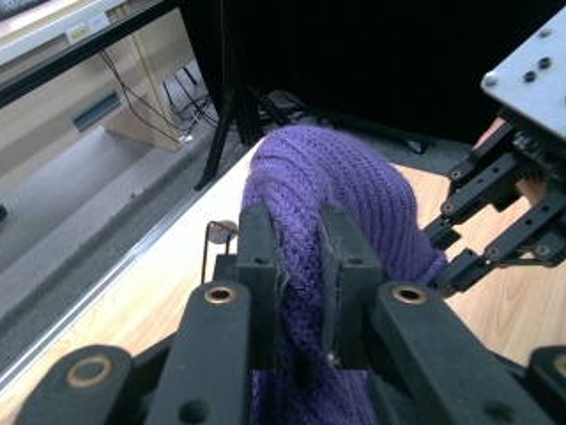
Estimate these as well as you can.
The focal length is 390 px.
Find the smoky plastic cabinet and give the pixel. not in view
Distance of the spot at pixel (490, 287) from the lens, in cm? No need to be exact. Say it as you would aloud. forty-eight centimetres
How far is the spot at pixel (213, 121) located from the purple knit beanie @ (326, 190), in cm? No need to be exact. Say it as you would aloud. two hundred eight centimetres
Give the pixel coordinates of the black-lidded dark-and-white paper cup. not found
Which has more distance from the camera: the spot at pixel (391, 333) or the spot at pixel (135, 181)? the spot at pixel (135, 181)
